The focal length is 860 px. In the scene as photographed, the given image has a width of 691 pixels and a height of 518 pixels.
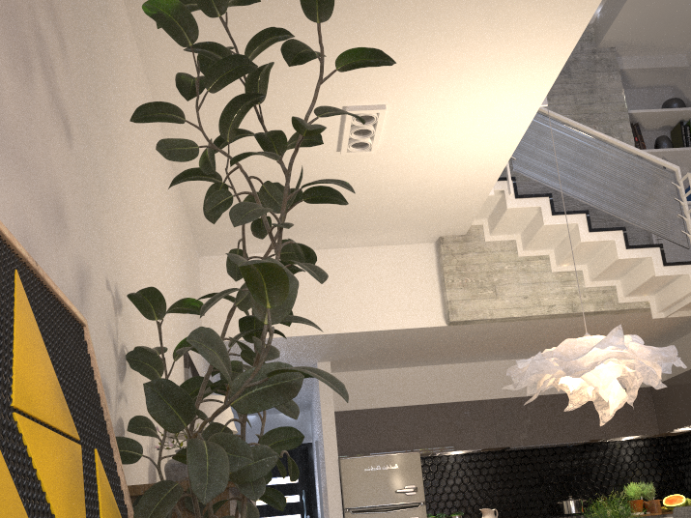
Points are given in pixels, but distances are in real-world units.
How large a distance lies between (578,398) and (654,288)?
9.04 ft

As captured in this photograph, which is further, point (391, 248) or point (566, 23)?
point (391, 248)

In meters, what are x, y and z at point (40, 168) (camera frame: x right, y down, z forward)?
(-0.86, -0.25, 2.42)

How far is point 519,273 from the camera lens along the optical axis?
313 inches

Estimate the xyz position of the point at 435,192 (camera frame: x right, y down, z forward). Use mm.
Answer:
(732, -537, 6988)

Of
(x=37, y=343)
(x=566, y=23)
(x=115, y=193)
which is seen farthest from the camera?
(x=566, y=23)

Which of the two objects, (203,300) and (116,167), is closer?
(116,167)

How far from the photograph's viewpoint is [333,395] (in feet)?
31.2

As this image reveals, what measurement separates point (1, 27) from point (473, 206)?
5.55 meters

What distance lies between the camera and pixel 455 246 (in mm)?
7980

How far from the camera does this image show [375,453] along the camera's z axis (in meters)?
9.00

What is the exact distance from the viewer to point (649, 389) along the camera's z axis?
942 cm

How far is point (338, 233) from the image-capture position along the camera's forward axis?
770 cm

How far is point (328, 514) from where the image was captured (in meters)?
8.72

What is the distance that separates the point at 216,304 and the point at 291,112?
282 centimetres

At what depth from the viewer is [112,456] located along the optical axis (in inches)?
93.9

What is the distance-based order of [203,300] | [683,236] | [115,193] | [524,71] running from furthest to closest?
[203,300], [683,236], [524,71], [115,193]

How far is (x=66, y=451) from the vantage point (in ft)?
5.90

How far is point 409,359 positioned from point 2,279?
7770 mm

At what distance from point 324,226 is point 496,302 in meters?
1.74

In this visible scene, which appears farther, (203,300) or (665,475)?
(665,475)

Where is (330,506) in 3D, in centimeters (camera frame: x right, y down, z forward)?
(-16, 249, 852)

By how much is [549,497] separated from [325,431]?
2652mm
